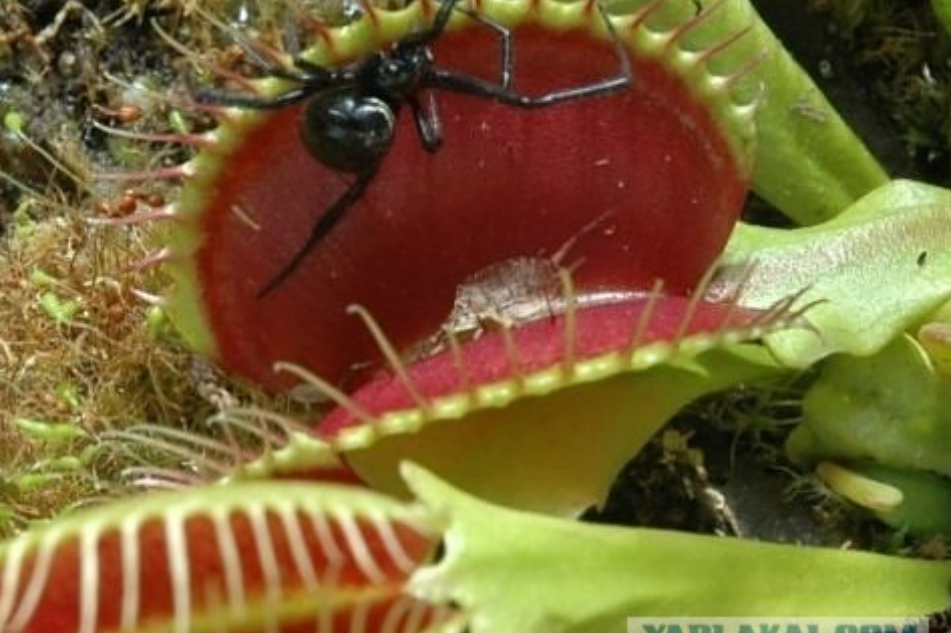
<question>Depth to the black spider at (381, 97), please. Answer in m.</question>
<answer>0.104</answer>
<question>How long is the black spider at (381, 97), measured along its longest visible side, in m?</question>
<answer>0.018</answer>
